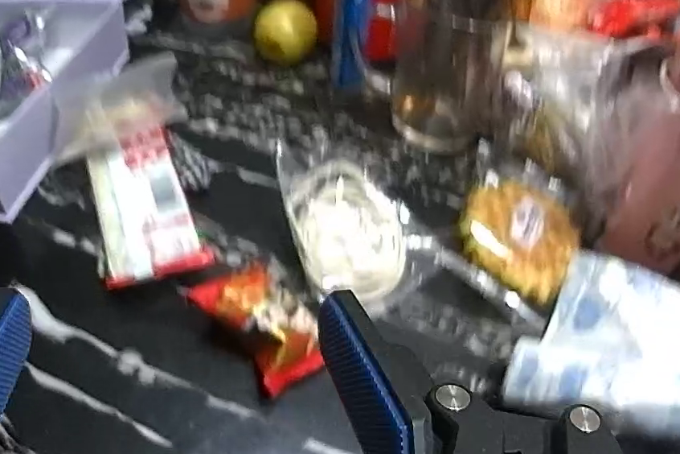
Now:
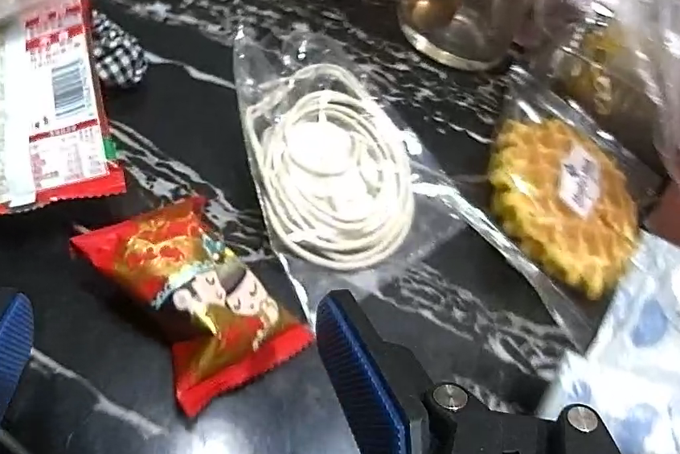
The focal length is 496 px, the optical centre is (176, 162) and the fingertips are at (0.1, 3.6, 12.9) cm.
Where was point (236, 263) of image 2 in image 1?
[292, 300]
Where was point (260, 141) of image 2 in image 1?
[298, 220]
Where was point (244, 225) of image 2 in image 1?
[292, 278]
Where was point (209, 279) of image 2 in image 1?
[277, 308]
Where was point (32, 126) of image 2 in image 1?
[143, 223]
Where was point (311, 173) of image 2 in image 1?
[334, 239]
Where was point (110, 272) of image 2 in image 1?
[214, 311]
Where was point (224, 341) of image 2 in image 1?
[290, 347]
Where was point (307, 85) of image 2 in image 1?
[326, 177]
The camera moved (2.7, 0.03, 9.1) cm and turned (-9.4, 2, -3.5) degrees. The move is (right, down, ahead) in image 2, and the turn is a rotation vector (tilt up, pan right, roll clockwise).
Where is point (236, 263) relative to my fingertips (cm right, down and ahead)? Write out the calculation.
Same point in image 1: (292, 300)
Lens distortion: too large to triangulate
Estimated depth ≈ 15.4 cm
Right of the camera = (x − centre x) × depth / focal length = (236 − 176) × 15.4 / 496 = 1.9 cm
Down from the camera = (y − centre y) × depth / focal length = (263 − 162) × 15.4 / 496 = 3.1 cm
From the fingertips = (right, down, depth) − fingertips = (1.9, 3.1, 15.4) − (0.1, 3.6, 12.9) = (1.8, -0.5, 2.5) cm
Between the fingers? no
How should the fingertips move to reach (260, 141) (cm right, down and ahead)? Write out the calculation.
Same point in image 1: (298, 220)
Lens distortion: too large to triangulate
Estimated depth ≈ 19.0 cm
Right of the camera = (x − centre x) × depth / focal length = (260 − 176) × 19.0 / 496 = 3.2 cm
Down from the camera = (y − centre y) × depth / focal length = (141 − 162) × 19.0 / 496 = -0.8 cm
From the fingertips = (right, down, depth) − fingertips = (3.2, -0.8, 19.0) − (0.1, 3.6, 12.9) = (3.1, -4.4, 6.1) cm
Between the fingers? no
